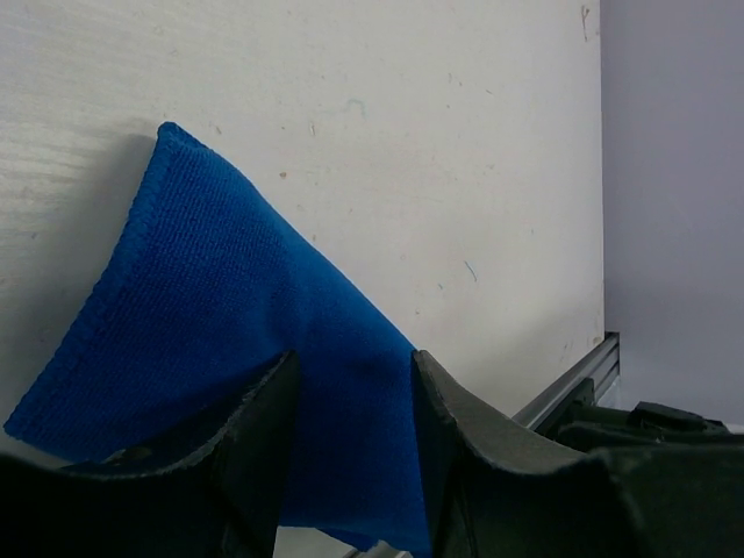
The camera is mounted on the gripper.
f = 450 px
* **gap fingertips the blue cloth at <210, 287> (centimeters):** 5.1
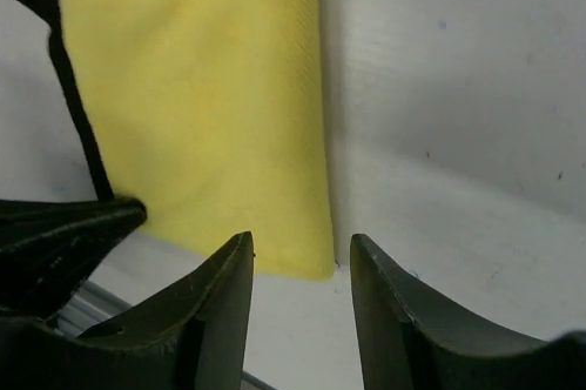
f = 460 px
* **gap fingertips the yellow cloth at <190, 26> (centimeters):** 9.7
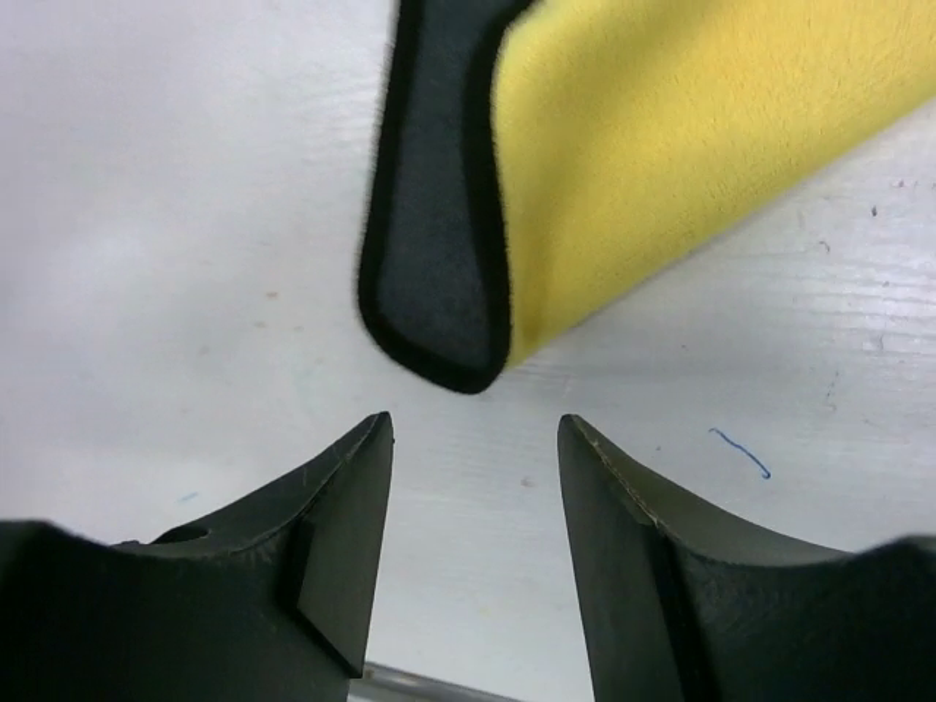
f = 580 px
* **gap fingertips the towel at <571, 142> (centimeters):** 8.2
